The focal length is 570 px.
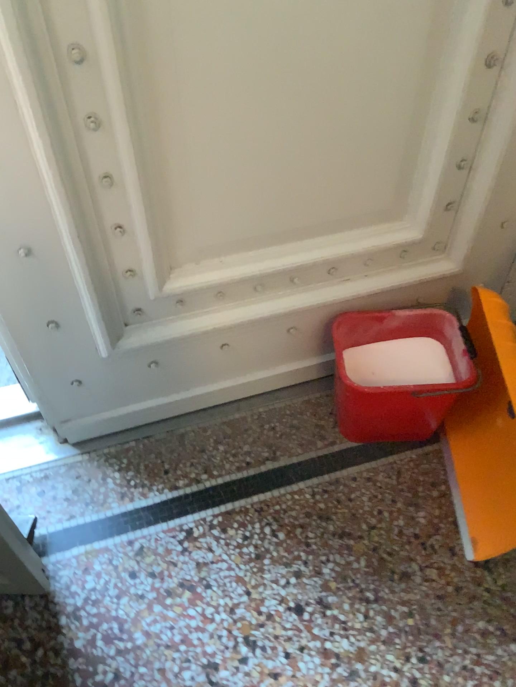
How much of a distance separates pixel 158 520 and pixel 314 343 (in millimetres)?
579

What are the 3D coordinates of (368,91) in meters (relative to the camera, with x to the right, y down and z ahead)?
(0.20, -0.43, 1.01)

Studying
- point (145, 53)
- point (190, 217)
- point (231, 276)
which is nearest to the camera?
point (145, 53)

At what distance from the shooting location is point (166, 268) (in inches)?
46.0

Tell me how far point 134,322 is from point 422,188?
0.67 meters

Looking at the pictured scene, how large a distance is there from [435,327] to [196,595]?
2.71 ft

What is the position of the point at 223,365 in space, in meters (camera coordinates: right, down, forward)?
(-0.09, 0.07, 1.43)

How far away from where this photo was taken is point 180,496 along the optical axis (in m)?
1.34

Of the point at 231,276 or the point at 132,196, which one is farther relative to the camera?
the point at 231,276

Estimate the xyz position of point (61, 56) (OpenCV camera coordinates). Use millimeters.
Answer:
(-278, -399, 812)

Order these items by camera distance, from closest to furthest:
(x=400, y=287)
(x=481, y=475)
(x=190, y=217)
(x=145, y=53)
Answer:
(x=145, y=53) < (x=190, y=217) < (x=481, y=475) < (x=400, y=287)

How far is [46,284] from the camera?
42.8 inches

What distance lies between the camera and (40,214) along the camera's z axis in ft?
3.18

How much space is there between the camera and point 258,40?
88 cm

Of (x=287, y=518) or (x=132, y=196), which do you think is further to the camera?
(x=287, y=518)

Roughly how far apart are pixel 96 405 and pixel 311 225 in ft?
2.22

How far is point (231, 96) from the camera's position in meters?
0.94

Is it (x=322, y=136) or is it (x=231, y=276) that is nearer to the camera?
(x=322, y=136)

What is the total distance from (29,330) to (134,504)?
473 mm

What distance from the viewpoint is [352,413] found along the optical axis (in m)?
1.35

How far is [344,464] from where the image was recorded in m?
1.40

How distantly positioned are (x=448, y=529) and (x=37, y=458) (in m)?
0.98

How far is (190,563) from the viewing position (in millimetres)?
1239
